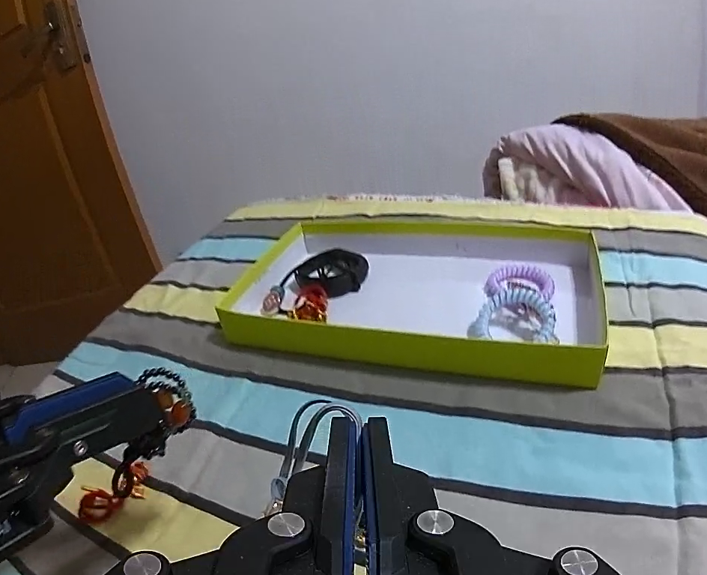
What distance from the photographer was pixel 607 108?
1.347 metres

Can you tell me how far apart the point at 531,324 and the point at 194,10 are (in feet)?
4.169

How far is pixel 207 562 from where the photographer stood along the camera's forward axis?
7.0 centimetres

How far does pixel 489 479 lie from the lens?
0.715 feet

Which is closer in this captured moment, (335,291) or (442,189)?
(335,291)

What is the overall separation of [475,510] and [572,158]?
1.917 feet

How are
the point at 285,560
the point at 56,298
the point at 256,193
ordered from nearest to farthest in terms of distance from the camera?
the point at 285,560 < the point at 56,298 < the point at 256,193

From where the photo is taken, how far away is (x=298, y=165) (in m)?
1.377

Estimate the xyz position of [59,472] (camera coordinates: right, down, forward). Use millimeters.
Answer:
(-92, 56, 113)

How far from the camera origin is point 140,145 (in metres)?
1.277

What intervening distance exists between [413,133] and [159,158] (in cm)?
79.2

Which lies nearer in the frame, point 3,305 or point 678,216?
point 678,216

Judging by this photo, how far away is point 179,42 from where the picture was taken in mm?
1132

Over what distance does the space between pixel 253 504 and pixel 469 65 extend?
136.6 cm

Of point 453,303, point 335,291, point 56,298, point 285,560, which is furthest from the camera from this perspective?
point 56,298

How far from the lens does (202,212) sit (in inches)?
55.94

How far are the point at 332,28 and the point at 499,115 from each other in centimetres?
58.0

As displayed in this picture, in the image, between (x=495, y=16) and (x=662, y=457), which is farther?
(x=495, y=16)

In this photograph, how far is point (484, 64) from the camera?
4.133 ft

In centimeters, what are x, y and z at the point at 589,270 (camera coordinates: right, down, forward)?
(19.6, -1.7, 34.8)

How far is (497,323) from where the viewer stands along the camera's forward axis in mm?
320

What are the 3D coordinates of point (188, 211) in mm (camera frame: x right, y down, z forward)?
(-532, -249, 1413)

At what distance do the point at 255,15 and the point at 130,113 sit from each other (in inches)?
18.73
